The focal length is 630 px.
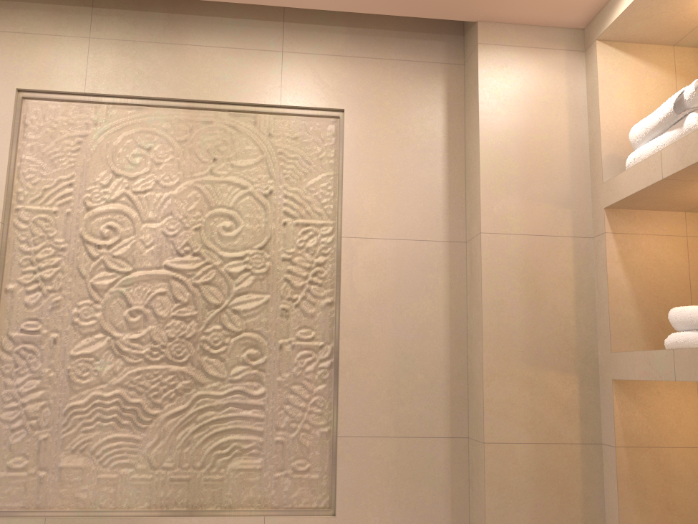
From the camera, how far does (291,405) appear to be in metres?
2.02

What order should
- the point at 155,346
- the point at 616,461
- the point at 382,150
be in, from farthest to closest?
the point at 382,150
the point at 155,346
the point at 616,461

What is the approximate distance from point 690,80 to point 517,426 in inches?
49.5

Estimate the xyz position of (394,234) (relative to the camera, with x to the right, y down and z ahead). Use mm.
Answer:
(153, -93, 2121)

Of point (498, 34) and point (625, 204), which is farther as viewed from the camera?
point (498, 34)

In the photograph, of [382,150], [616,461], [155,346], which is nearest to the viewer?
[616,461]

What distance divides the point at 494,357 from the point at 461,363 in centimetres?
16

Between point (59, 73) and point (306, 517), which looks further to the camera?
point (59, 73)

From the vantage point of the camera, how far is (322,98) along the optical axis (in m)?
2.17

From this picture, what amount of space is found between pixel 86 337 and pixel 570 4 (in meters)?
1.85

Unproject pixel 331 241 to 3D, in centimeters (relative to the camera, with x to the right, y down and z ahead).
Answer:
(-6, -7, 212)

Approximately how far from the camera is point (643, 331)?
6.31 feet

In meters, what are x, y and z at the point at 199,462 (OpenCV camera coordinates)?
(-0.46, 0.62, 1.96)

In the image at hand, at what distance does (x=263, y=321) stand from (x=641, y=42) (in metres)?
1.53

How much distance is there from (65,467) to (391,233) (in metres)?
1.25

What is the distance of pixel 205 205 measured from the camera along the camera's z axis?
6.87 feet

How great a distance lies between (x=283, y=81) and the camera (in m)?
2.17

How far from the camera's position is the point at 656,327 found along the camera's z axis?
6.33ft

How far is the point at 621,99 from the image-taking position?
2047 mm

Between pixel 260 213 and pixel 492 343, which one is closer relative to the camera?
pixel 492 343

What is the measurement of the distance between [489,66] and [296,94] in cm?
65

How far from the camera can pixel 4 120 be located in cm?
204

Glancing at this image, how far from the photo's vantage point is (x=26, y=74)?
207 cm
